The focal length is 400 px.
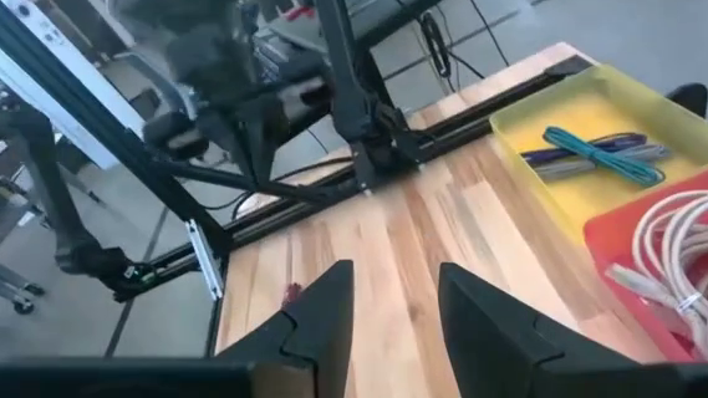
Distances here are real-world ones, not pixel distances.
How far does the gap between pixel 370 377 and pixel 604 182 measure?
395mm

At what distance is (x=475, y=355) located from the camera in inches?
3.09

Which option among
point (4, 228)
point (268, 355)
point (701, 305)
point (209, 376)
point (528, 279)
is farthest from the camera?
point (4, 228)

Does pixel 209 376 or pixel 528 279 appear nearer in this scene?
pixel 209 376

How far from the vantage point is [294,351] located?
2.42 inches

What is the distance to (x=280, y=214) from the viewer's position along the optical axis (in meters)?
0.787

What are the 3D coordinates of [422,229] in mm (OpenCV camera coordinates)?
(104, 47, 619)

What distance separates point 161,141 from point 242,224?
1.413 ft

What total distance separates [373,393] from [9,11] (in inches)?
25.93

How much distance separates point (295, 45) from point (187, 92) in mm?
831

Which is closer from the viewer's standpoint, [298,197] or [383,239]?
[383,239]

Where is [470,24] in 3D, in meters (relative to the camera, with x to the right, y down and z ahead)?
(0.836, -1.246, 2.929)

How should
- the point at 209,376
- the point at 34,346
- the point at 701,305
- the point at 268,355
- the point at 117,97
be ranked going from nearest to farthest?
1. the point at 209,376
2. the point at 268,355
3. the point at 701,305
4. the point at 34,346
5. the point at 117,97

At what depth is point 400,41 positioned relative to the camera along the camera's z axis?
123.03 inches

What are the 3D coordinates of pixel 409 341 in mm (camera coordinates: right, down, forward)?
(69, 176, 498)

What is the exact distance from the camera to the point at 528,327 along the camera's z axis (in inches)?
2.68

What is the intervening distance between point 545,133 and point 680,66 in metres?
1.758

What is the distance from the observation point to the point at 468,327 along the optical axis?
0.082m

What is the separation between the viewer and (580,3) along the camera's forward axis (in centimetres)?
255.4

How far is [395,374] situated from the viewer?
0.477 metres

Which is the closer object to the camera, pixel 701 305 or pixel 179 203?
pixel 701 305

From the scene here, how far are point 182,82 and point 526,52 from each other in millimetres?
2434

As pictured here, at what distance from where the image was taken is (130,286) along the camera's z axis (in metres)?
0.813
